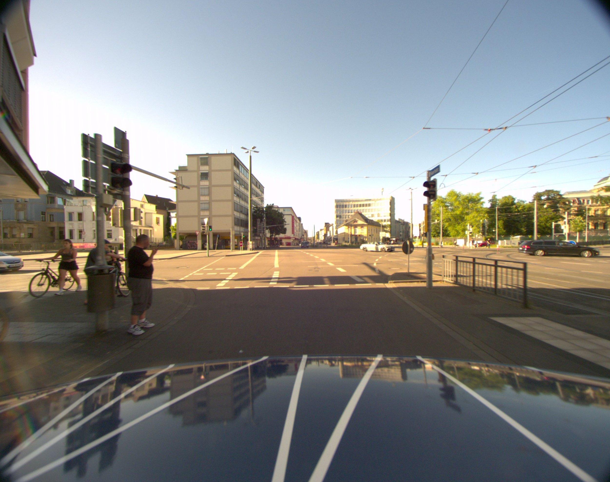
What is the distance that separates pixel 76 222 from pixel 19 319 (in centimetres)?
5811

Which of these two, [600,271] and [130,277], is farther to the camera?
[600,271]

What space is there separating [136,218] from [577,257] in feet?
99.8

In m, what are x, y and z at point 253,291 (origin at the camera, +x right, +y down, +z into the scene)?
(-1.76, 1.74, 7.55)

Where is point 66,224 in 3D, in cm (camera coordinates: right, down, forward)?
(-5513, -370, 5119)

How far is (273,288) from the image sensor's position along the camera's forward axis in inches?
316

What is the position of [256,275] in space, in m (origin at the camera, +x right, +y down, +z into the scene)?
(-2.48, 1.73, 11.26)

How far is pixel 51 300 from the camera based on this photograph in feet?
21.7

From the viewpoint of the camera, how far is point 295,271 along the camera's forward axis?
40.0ft

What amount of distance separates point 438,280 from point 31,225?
238 ft

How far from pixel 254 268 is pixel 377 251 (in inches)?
752

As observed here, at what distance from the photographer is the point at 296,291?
737 cm

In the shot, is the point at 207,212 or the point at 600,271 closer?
the point at 600,271

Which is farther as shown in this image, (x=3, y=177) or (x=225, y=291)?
(x=225, y=291)

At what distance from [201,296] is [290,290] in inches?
115

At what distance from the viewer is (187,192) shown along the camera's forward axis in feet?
149

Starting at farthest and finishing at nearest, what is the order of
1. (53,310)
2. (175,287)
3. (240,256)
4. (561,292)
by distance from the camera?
(240,256), (175,287), (561,292), (53,310)

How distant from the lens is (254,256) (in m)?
22.4

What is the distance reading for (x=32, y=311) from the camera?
18.2ft

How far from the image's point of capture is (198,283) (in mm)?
9537

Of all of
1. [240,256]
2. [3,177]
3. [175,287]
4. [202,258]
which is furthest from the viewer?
[240,256]

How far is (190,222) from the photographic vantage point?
45407 mm

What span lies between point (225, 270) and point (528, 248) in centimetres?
2576
